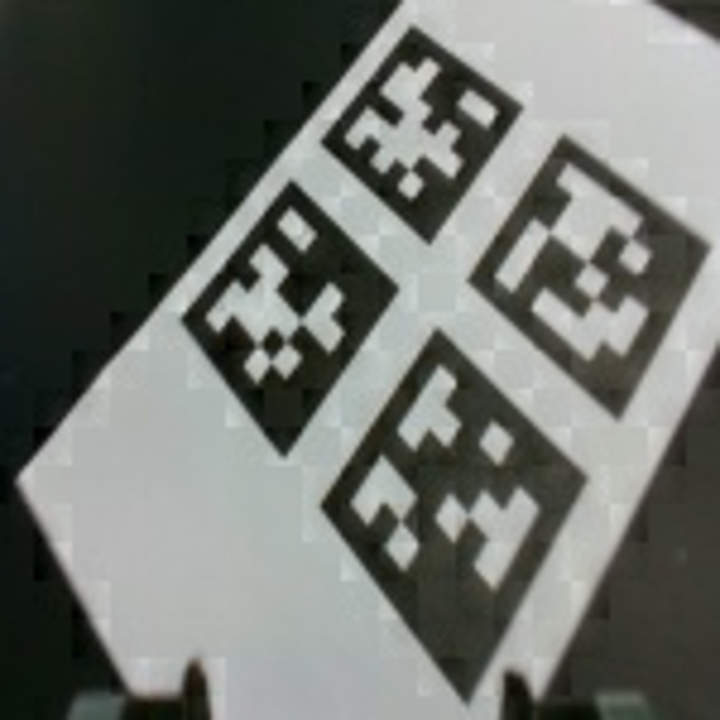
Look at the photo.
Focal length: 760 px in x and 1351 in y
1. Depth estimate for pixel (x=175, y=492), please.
20.4 centimeters
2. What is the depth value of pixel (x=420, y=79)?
26.4 centimeters
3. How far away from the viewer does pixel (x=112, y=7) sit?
30.5 centimeters
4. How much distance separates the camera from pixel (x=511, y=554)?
18.8 centimeters
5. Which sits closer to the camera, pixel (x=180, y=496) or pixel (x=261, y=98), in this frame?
pixel (x=180, y=496)
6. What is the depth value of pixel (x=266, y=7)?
29.3 centimeters
